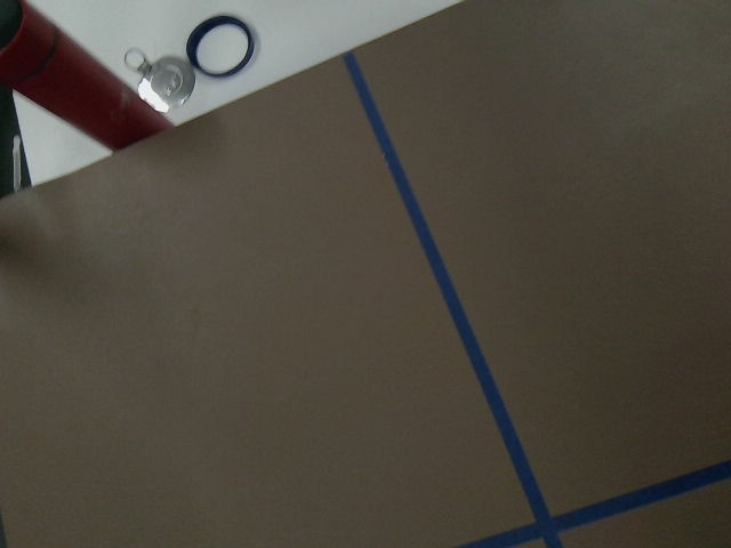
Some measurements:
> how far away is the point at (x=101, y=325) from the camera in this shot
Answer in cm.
44.4
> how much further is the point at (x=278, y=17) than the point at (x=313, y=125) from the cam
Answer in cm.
14.6
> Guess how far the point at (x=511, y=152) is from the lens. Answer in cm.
40.8
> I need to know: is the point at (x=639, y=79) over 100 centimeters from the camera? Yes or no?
no
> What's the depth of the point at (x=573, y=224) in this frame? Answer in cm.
38.9
